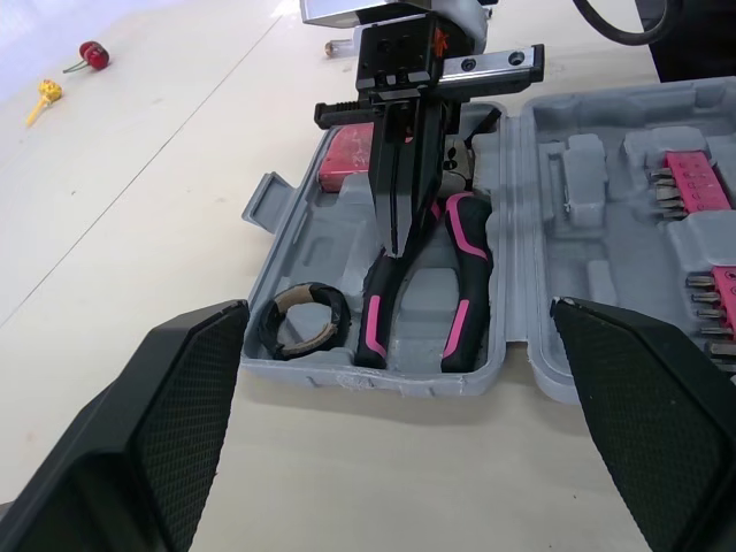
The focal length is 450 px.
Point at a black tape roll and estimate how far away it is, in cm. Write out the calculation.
Location: (305, 293)
Opposite edges: (257, 331), (348, 308)
Size in pixels = √((348 - 257)² + (331 - 308)²) = 94 px
Actual size ≈ 4.5 cm
Distance from the camera = focal length · actual size / size in pixels = 450 · 4.5 / 94 = 21.5 cm
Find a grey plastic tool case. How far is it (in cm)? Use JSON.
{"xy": [576, 229], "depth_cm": 21.4}
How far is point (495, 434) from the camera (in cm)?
16.8
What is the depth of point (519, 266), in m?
0.202
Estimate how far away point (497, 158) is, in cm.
25.7
